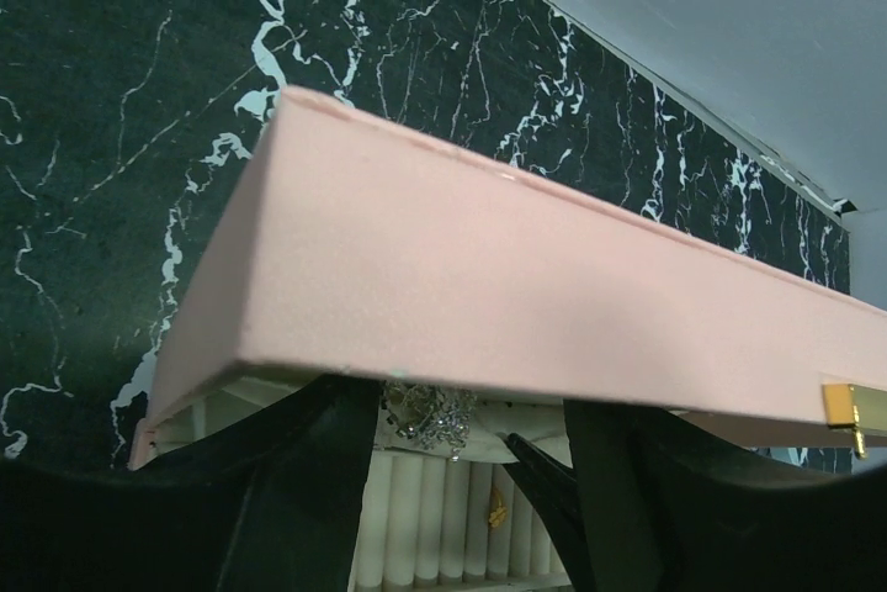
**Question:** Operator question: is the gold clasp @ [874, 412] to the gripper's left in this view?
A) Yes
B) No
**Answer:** B) No

